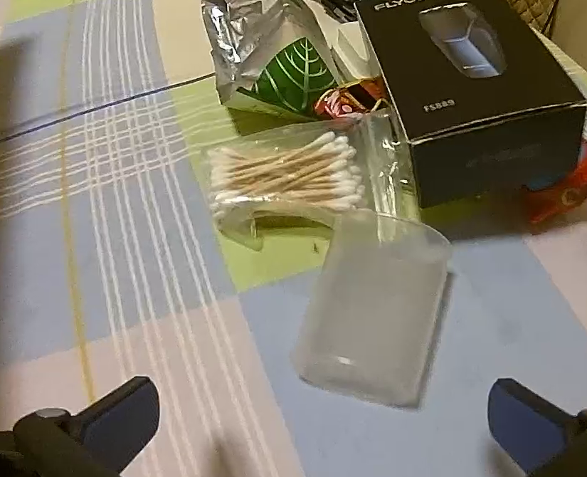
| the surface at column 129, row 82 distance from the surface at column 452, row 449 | 0.306m |
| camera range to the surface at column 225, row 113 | 0.326m |
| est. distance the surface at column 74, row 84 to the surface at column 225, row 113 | 0.124m |
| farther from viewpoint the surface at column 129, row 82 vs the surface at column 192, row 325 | The surface at column 129, row 82 |
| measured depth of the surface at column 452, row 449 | 0.195m |
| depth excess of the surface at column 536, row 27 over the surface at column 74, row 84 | 0.542m |
